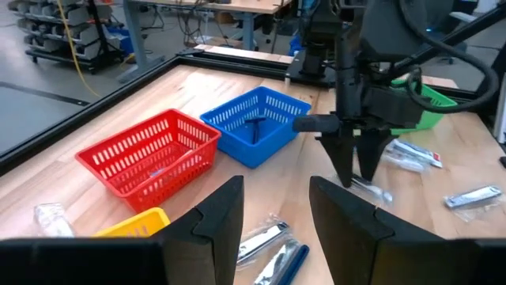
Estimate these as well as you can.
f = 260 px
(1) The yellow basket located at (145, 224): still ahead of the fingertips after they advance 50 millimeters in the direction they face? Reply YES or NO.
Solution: YES
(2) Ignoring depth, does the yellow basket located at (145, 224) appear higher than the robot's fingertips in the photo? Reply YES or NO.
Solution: NO.
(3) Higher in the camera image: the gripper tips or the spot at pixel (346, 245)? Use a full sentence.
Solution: The gripper tips are higher in the camera image.
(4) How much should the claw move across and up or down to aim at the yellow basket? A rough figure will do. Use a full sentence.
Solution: The horizontal and vertical correction to target the yellow basket is 117 millimeters to the left and 101 millimeters down.
